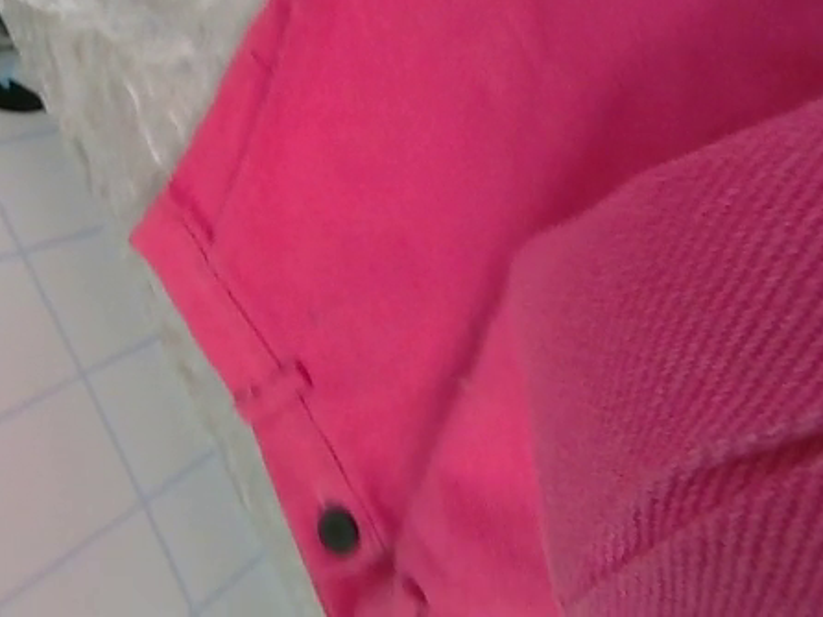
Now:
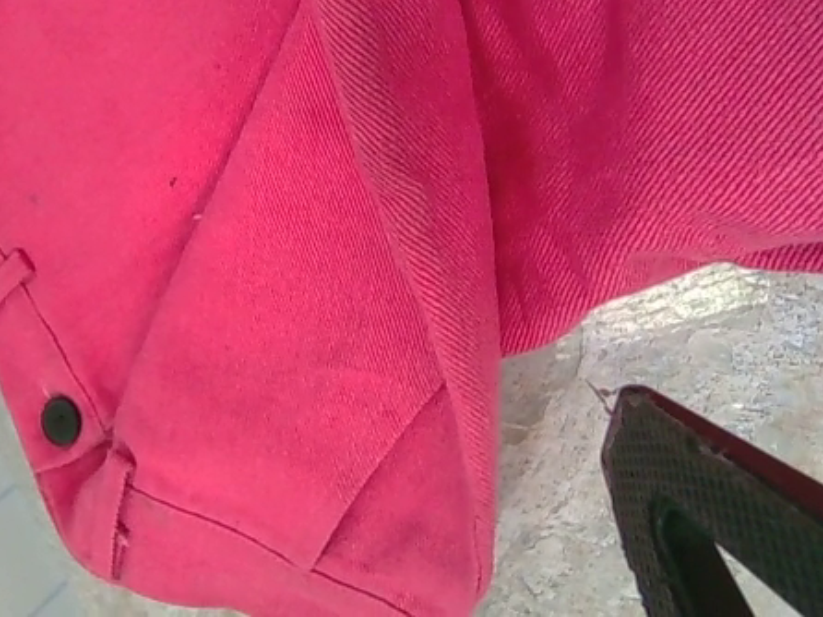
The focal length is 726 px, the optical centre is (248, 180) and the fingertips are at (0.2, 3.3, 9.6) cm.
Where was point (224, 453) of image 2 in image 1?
[521, 610]
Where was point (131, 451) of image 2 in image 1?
[420, 588]
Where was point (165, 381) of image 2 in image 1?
[451, 523]
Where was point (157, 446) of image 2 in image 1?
[449, 589]
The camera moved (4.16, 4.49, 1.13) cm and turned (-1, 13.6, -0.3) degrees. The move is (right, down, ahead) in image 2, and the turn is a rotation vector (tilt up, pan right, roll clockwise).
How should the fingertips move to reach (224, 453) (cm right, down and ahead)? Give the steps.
In image 1: (521, 610)
Lens distortion: small
With the camera's turn undone = (521, 610) rotated by (1, -13.6, 0.3) degrees = (334, 570)
Parallax in y = 570 - 453 = 117 px
Pixels from centre = 570 - 180 = 390 px
Depth = (focal length × move down - pixels from centre × move ahead) / parallax = (726 × 4.49 - 390 × 1.13) / 117 = (3259.74 - 440.7) / 117 = 2819.04 / 117 = 24.1 cm
Right of the camera = (x - centre x) × depth / focal length = (224 - 248) × 24.1 / 726 = -0.8 cm
Down from the camera = (y - centre y) × depth / focal length = (453 - 180) × 24.1 / 726 = 9.1 cm
Offset = (right, down, depth) - fingertips = (-0.8, 9.1, 24.1) - (0.2, 3.3, 9.6) = (-1.0, 5.8, 14.5) cm
Between the fingers? no
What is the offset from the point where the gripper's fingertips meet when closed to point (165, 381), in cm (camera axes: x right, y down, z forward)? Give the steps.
In image 1: (451, 523)
Lens distortion: small
With the camera's turn undone = (451, 523) rotated by (1, -13.6, 0.3) degrees = (271, 496)
Parallax in y = 496 - 381 = 115 px
Pixels from centre = 496 - 180 = 316 px
Depth = (focal length × move down - pixels from centre × move ahead) / parallax = (726 × 4.49 - 316 × 1.13) / 115 = (3259.74 - 357.08) / 115 = 2902.66 / 115 = 25.2 cm
Right of the camera = (x - centre x) × depth / focal length = (165 - 248) × 25.2 / 726 = -2.9 cm
Down from the camera = (y - centre y) × depth / focal length = (381 - 180) × 25.2 / 726 = 7.0 cm
Offset = (right, down, depth) - fingertips = (-2.9, 7.0, 25.2) - (0.2, 3.3, 9.6) = (-3.1, 3.7, 15.6) cm
Between the fingers? no
